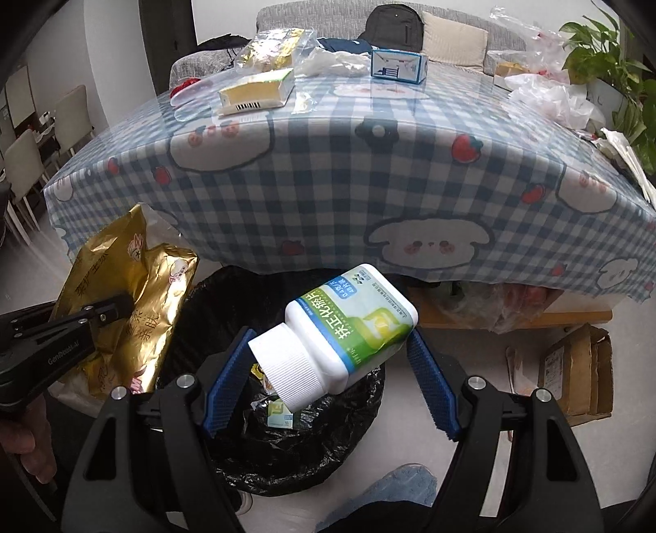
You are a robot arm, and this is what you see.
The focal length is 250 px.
please estimate depth for the blue box
Use a full sentence.

By my estimate, the blue box is 23.9 centimetres from the camera.

What's the depth of the black-lined bin at (312, 447) in this frame? Use a full sentence.

From the viewpoint of this photo, the black-lined bin at (312, 447) is 20.3 centimetres away.

Is point (217, 198) nearer the camera than the white pill bottle is? Write 1 for yes and 0 for no.

0

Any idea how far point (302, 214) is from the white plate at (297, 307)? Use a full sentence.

This image doesn't seem to have a white plate in it.

